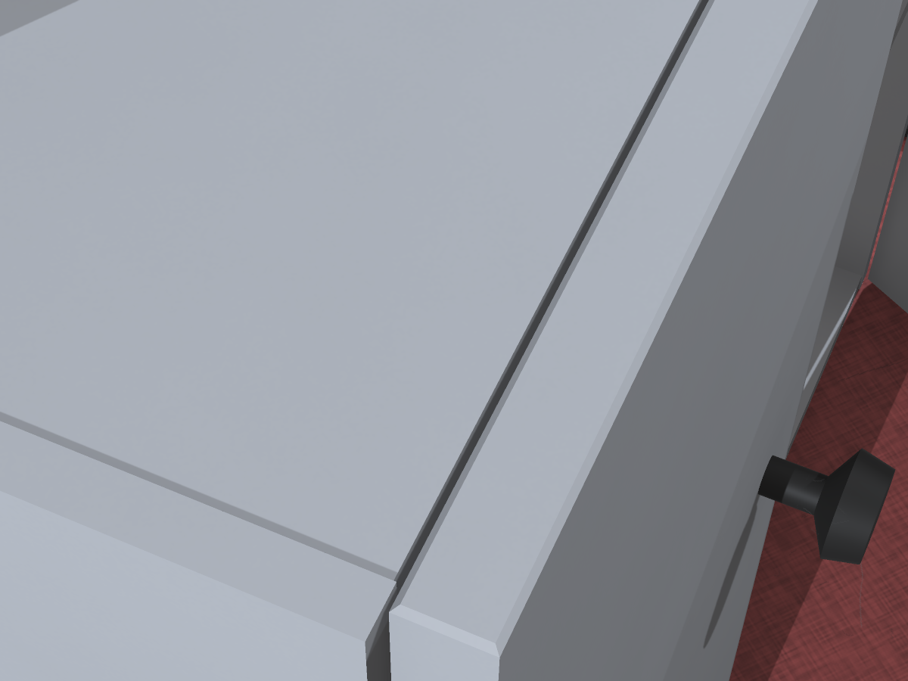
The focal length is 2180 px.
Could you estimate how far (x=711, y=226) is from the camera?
28.8 cm

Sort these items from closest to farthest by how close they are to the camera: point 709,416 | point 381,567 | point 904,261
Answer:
point 381,567
point 709,416
point 904,261

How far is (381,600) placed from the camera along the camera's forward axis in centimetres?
25.2

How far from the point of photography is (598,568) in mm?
302

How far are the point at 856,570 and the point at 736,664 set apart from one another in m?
0.06

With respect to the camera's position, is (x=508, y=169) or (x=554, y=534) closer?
(x=554, y=534)

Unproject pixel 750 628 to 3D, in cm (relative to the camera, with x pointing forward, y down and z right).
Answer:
(74.5, 9.8, 10.1)

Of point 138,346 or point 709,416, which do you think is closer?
point 138,346

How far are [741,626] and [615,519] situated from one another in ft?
1.14

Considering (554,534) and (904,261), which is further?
(904,261)

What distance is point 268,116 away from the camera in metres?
0.29

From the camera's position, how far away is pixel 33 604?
284 mm

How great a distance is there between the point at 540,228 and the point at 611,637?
0.287ft

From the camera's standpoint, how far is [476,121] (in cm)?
29.3

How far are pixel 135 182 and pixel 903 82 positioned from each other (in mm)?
488

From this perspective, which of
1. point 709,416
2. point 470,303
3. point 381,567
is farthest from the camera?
point 709,416

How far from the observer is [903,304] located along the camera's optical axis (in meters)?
0.81

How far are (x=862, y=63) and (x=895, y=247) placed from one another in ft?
1.36

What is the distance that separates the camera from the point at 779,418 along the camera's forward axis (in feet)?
1.65

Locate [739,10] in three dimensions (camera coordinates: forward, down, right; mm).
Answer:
(305, -46, 40)

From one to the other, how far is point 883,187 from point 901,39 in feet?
0.24

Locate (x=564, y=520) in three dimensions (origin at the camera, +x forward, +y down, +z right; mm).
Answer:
(260, 21, 13)

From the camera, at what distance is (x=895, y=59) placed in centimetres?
72.4
